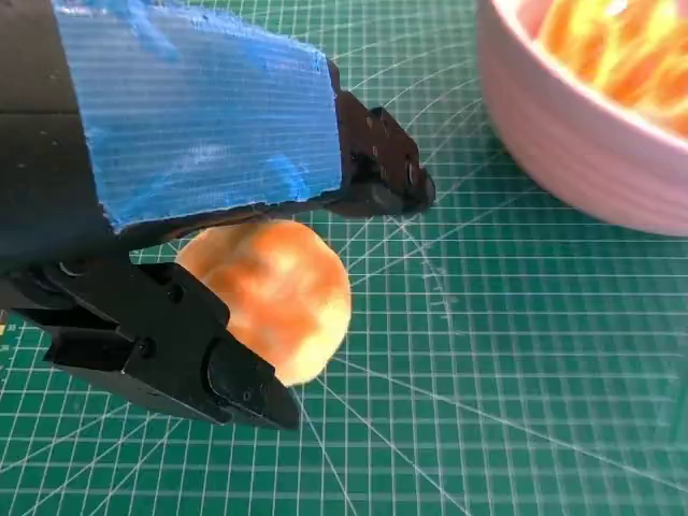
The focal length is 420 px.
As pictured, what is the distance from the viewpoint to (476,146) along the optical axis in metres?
0.24

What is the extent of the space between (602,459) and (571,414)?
1.9cm

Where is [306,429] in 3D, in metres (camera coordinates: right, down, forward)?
(-0.015, 0.071, 0.177)

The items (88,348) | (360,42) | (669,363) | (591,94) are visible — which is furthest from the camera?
(360,42)

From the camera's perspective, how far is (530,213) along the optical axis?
21.9 centimetres

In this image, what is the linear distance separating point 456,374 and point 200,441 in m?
0.11

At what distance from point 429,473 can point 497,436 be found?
32mm

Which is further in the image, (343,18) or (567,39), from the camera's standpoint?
(343,18)

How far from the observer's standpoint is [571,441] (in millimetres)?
173

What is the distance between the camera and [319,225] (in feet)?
0.71

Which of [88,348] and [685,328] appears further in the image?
[685,328]

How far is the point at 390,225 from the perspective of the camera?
0.22m

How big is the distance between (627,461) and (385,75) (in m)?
0.24

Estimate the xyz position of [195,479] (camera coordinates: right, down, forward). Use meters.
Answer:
(-0.060, 0.089, 0.170)

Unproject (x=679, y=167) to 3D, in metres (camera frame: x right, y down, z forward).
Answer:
(0.107, -0.030, 0.133)

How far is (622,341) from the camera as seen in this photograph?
190 mm

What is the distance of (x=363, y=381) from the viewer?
0.608 ft

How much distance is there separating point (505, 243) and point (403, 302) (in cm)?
6.2

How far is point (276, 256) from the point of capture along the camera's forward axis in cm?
14.5

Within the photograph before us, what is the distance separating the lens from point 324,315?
147mm

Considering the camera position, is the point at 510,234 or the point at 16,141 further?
the point at 510,234

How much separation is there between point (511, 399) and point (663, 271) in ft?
0.34

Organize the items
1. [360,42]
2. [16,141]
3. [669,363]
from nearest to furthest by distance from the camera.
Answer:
[16,141] → [669,363] → [360,42]
